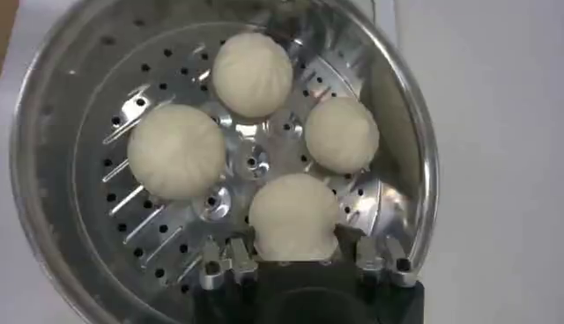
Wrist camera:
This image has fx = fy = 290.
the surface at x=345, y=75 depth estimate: 29.6 centimetres
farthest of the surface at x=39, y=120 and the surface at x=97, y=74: the surface at x=97, y=74
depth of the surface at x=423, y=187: 23.9 centimetres
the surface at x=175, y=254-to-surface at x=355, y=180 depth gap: 6.3 centimetres
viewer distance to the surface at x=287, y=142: 27.8 centimetres
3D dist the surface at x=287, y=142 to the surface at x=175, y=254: 13.9 centimetres
